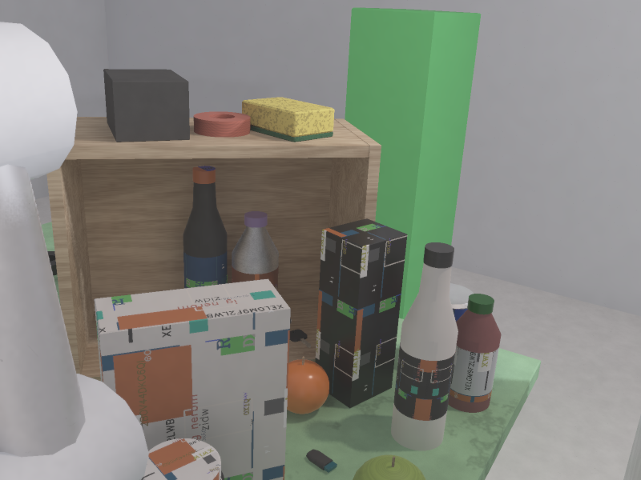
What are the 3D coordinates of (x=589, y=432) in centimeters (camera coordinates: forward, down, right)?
(218.4, 65.4, 91.2)

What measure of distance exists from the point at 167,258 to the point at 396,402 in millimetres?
411

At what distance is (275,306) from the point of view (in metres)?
0.536

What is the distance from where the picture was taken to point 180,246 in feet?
3.084

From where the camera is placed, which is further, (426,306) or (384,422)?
(384,422)

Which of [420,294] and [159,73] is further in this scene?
[159,73]

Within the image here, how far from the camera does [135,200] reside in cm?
90.1

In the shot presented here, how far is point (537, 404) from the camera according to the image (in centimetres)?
232.4

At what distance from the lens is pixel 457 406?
31.01 inches

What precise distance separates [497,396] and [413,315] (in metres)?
0.227

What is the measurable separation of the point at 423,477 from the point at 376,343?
0.209m

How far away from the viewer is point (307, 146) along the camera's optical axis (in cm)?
75.0

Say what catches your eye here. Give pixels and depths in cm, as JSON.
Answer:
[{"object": "bottle", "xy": [475, 356], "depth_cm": 75.8}, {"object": "key", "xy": [299, 337], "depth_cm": 90.3}, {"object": "plug", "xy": [321, 460], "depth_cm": 67.9}, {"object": "box", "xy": [147, 105], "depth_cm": 71.7}]

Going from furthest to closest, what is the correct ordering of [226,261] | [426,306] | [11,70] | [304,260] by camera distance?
1. [304,260]
2. [226,261]
3. [426,306]
4. [11,70]

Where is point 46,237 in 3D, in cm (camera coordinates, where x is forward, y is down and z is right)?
(126.0, -0.5, -53.6)

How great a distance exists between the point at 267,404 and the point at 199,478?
0.112 m

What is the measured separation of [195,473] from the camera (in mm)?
464

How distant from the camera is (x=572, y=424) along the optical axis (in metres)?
2.222
